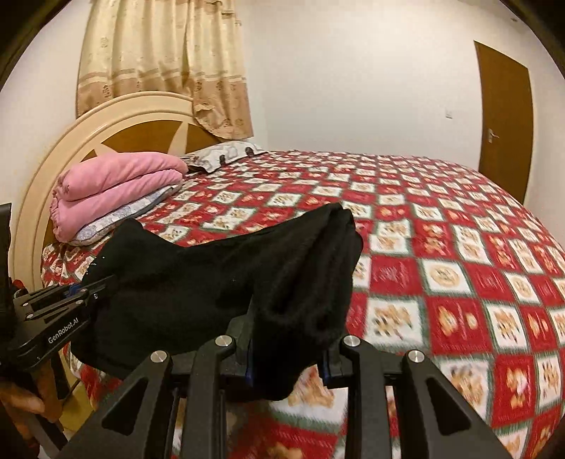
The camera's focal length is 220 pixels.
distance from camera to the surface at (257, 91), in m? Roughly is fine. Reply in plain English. Close to 1.8 m.
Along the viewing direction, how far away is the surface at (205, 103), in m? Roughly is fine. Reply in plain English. Close to 1.2 m.
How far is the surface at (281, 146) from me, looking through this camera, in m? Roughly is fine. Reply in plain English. 2.2 m, roughly.
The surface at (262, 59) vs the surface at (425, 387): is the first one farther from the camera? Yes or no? Yes.
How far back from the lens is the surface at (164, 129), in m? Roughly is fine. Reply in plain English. It's roughly 1.0 m from the lens.
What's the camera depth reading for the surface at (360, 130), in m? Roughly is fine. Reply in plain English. I'd say 1.9 m.
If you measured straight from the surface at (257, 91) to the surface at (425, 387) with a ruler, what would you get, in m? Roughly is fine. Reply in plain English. Close to 2.4 m.
